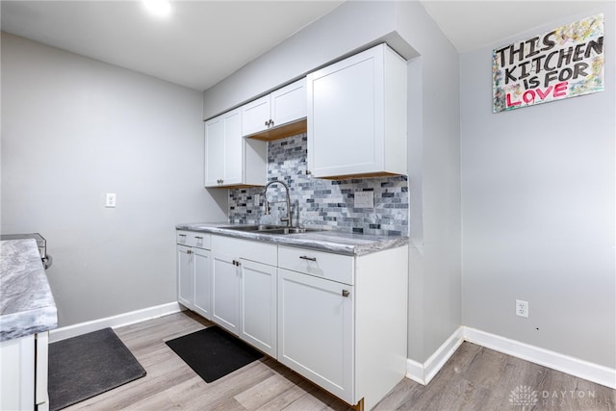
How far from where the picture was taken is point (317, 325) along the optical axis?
1589mm

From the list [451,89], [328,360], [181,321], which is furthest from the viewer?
[181,321]

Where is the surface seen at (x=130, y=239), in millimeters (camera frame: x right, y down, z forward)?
(-1657, 314, 2689)

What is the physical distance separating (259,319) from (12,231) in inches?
77.1

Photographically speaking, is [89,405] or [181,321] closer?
[89,405]

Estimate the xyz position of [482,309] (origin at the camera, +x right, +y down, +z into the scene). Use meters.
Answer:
(1.35, 0.80, 2.23)

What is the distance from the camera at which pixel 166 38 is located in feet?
7.24

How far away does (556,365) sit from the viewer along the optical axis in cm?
189

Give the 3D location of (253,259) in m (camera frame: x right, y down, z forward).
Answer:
(-0.38, 0.37, 2.00)

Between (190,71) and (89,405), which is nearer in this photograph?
(89,405)

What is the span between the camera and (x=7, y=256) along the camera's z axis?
1.11 metres

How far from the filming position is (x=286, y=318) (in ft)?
5.75

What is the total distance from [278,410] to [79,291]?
199 centimetres

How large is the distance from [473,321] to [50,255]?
338cm

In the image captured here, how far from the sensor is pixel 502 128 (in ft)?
7.00

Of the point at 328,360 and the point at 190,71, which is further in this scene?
the point at 190,71

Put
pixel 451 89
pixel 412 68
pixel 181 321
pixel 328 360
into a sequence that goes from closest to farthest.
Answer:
pixel 328 360 → pixel 412 68 → pixel 451 89 → pixel 181 321

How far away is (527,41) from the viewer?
6.56 feet

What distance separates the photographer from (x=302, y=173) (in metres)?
2.54

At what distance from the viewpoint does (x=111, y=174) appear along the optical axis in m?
2.58

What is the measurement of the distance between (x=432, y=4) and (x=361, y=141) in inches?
38.3

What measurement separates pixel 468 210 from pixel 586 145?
2.61 ft

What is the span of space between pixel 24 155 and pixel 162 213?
42.7 inches
